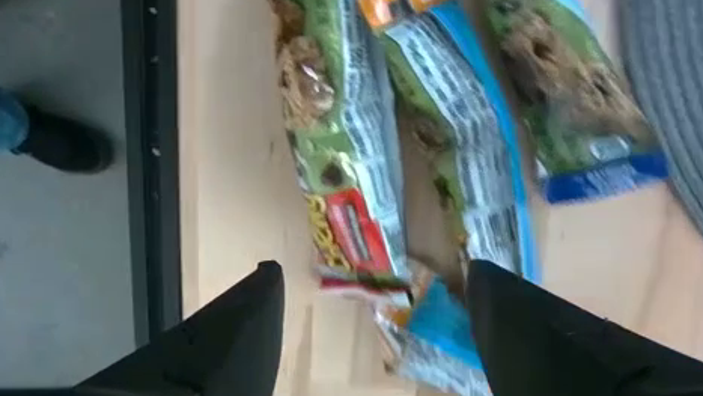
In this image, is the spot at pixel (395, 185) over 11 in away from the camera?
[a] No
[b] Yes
[a]
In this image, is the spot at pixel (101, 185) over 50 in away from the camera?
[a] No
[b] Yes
[a]
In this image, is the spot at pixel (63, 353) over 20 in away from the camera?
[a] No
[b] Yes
[b]
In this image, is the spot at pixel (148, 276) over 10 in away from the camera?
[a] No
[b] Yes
[a]
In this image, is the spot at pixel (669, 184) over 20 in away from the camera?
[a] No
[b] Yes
[a]
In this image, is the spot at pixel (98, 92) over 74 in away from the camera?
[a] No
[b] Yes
[a]
